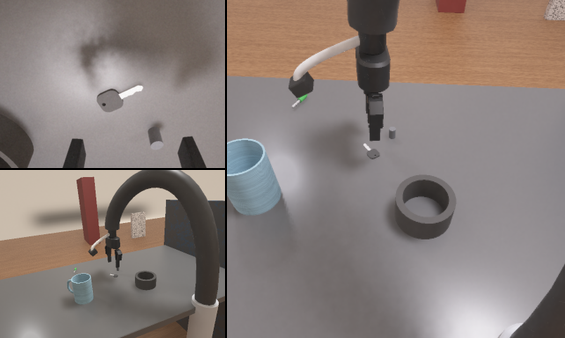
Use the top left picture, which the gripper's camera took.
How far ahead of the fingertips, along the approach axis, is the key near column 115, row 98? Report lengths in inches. The key near column 115, row 98 is 2 inches ahead.
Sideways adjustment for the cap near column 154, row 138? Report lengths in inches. 1 inch right, approximately.
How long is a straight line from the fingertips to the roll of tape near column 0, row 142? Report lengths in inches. About 6 inches from the roll of tape near column 0, row 142.
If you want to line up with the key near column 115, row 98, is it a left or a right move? The key near column 115, row 98? left.
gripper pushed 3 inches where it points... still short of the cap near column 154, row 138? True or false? false
